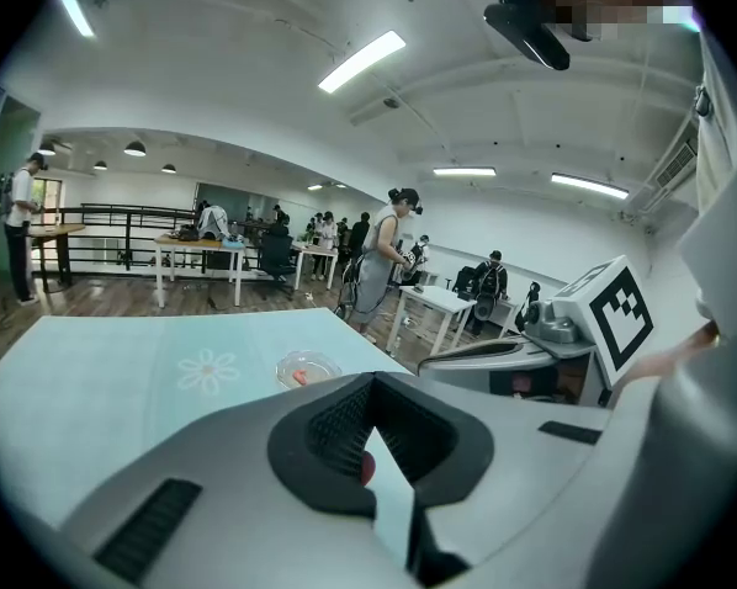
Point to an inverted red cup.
I can't spot any inverted red cup.
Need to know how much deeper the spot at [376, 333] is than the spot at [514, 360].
With the spot at [514, 360] set to zero depth, the spot at [376, 333] sits at 222.9 centimeters.
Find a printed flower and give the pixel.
[210, 370]
